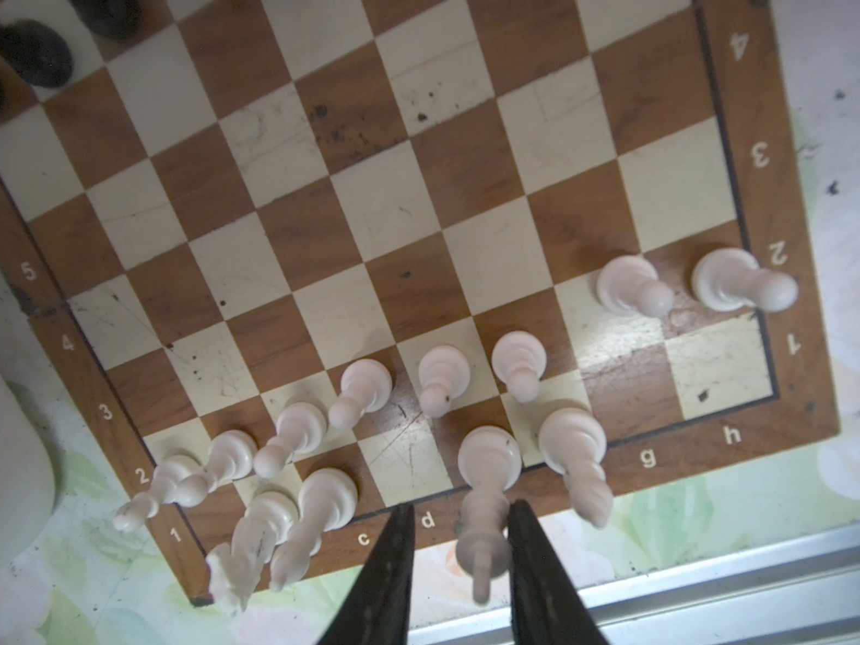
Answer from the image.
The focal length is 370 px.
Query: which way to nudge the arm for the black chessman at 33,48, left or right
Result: Left
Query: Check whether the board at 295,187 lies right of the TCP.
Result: No
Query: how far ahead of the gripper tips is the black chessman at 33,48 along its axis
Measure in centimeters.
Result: ~6.3 cm
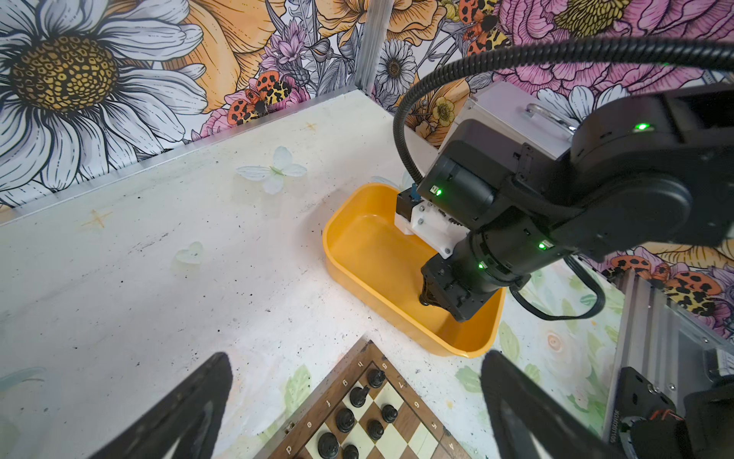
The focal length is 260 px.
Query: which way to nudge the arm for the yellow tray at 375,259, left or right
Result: Right
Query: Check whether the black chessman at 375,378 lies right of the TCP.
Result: Yes
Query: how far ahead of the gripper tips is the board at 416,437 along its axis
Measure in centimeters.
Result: ~9.0 cm
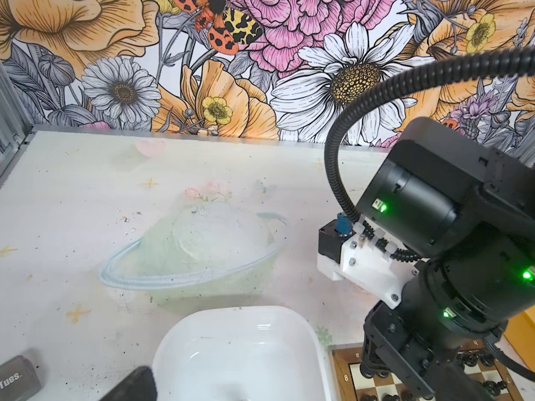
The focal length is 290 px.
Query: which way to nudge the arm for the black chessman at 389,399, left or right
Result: Right
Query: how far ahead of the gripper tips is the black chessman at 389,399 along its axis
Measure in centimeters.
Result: ~14.7 cm
